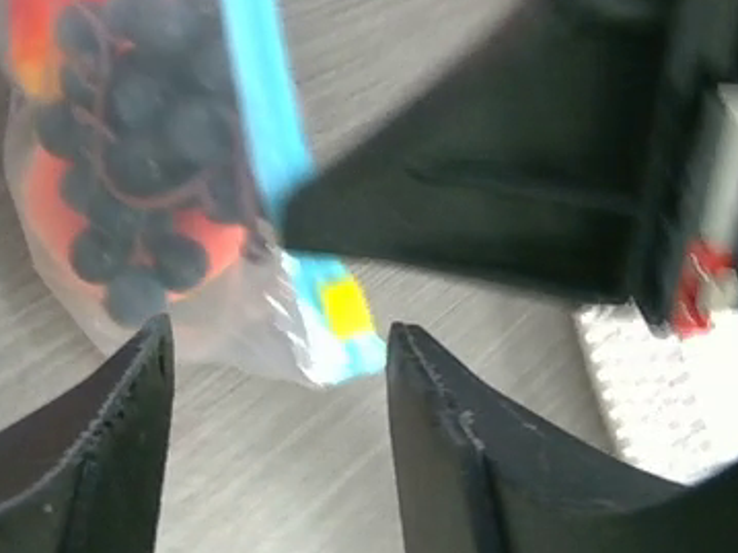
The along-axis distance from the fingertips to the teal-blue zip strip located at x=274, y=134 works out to 5.6 cm.
